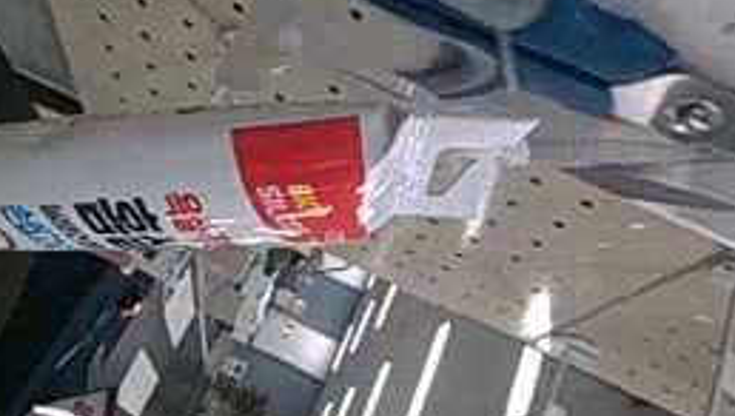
Could you figure out which of point <645, 240> and point <679, 320> is farther away? Reply in plain English.
Point <679, 320> is further.
Range to point <522, 172> in millimeters? Reply in plain English.
It's roughly 326 mm from the lens.
Depth to point <78, 49>, please. [millimeters] Reply in plain English.
About 392 mm.
